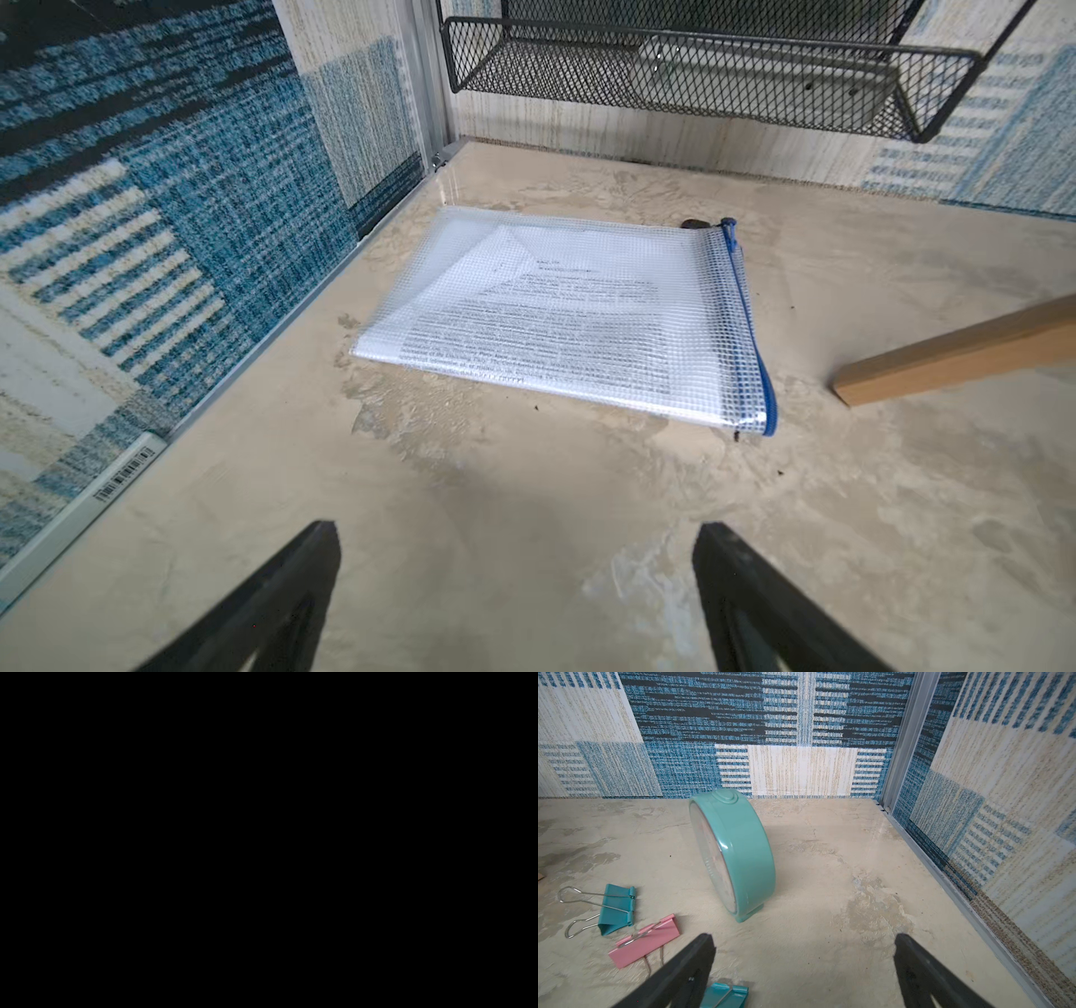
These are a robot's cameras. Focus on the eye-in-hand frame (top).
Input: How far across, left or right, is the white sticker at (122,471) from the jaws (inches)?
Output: left: 8.2
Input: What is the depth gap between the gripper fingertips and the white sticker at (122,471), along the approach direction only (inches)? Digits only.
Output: 3.2
